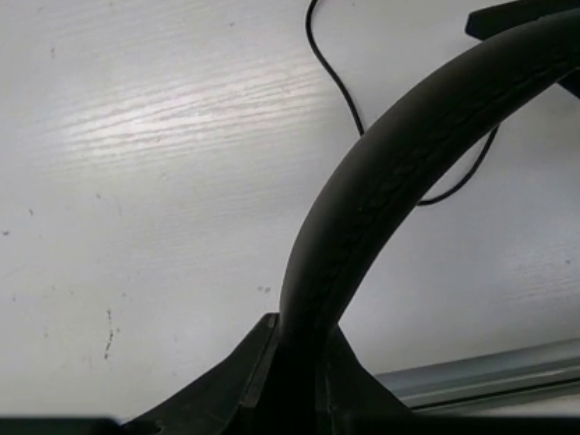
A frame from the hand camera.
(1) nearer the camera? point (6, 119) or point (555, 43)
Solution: Point (555, 43)
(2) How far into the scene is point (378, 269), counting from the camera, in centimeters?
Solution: 38.9 cm
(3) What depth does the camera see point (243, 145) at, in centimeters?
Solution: 38.0 cm
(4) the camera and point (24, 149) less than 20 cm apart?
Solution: No
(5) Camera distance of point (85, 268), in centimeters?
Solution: 40.5 cm
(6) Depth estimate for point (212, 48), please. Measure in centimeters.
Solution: 37.0 cm
